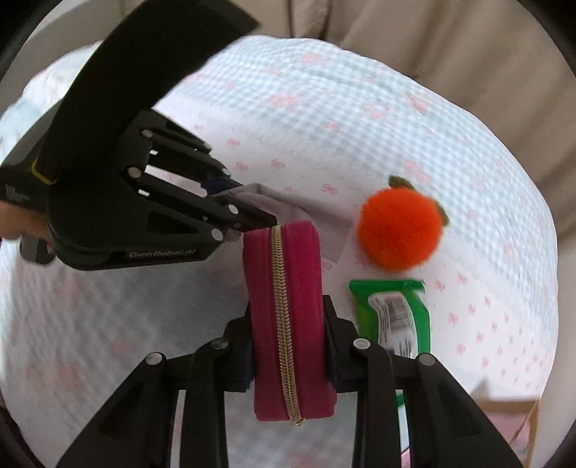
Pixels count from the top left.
The magenta zip pouch at (x=288, y=317) and the green packet at (x=392, y=313) are 8.4 cm apart.
The spot at pixel (x=293, y=349) and the spot at pixel (x=132, y=275) are 16.3 cm apart.
The spot at pixel (x=331, y=381) and the spot at pixel (x=257, y=431) are 11.0 cm apart.
The spot at pixel (x=314, y=280) and the spot at pixel (x=338, y=329) are 2.3 cm apart.
The estimated depth of the magenta zip pouch at (x=288, y=317) from the camera is 8.4 cm.
